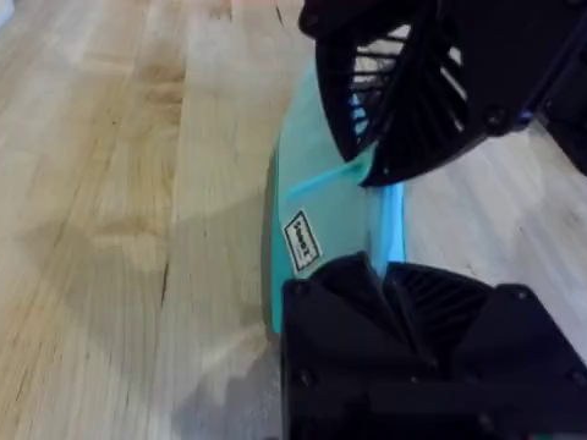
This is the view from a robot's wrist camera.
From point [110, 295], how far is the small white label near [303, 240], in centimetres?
11.6
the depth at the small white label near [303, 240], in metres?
0.216
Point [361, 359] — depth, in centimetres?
13.0
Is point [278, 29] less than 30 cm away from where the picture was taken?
No.
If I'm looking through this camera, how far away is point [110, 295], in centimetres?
24.6
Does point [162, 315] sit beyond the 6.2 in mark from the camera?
Yes.
